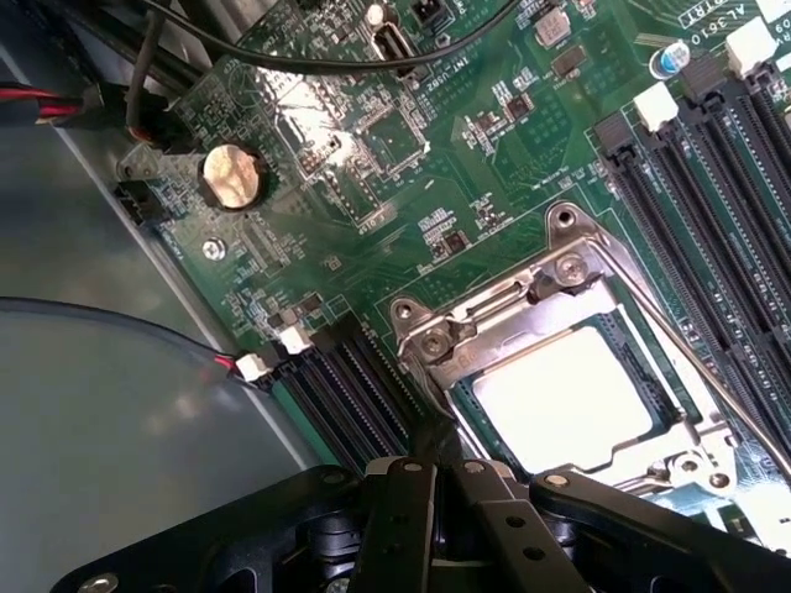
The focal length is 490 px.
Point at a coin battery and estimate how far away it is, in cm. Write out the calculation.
Position in the image: (234, 177)
Endpoints: (217, 146), (254, 204)
Size in pixels = √((254 − 217)² + (204 − 146)²) = 69 px
True size ≈ 2.1 cm
Distance = focal length × true size / size in pixels = 490 × 2.1 / 69 = 14.9 cm
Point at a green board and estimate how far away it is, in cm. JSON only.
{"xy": [408, 161], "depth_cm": 14.4}
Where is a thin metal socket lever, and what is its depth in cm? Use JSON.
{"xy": [424, 389], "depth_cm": 16.1}
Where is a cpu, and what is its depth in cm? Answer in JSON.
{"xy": [561, 398], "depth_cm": 14.6}
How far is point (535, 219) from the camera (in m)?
0.139
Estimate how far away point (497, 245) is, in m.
0.144
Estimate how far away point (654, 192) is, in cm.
12.8
